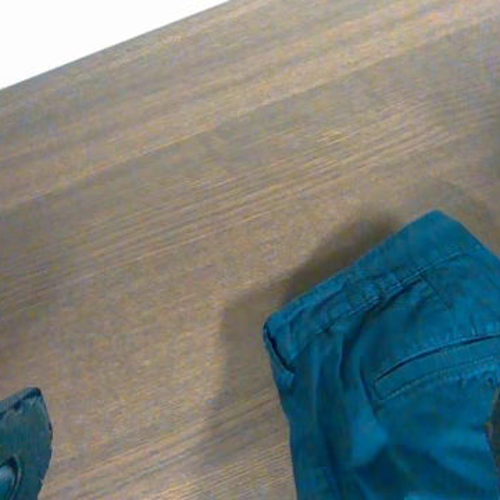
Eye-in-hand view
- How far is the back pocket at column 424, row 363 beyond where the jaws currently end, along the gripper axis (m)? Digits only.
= 0.169
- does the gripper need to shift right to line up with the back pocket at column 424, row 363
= Yes
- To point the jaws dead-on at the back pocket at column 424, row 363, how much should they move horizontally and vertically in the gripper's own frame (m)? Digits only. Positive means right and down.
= [0.102, 0.129]
